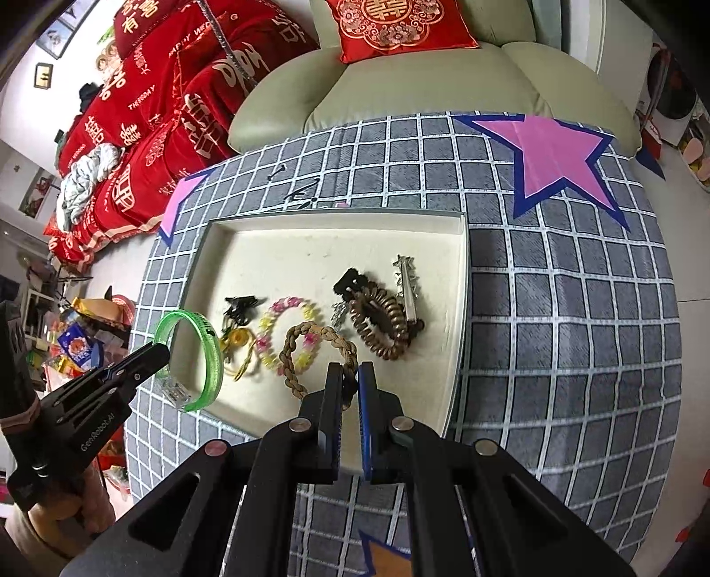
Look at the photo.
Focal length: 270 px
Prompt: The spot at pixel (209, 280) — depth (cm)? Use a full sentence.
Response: The spot at pixel (209, 280) lies at roughly 30.5 cm from the camera.

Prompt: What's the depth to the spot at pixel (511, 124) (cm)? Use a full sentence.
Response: The distance from the camera to the spot at pixel (511, 124) is 23.6 cm.

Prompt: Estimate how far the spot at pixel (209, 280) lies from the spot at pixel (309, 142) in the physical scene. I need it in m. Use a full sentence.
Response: The Euclidean distance from the spot at pixel (309, 142) to the spot at pixel (209, 280) measures 0.228 m.

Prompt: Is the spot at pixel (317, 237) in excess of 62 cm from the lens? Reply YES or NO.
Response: NO

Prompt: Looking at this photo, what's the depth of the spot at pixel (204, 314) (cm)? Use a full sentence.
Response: The estimated depth of the spot at pixel (204, 314) from the camera is 29.8 cm.

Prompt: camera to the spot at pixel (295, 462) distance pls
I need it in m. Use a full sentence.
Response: Looking through the camera, the spot at pixel (295, 462) is about 0.063 m away.

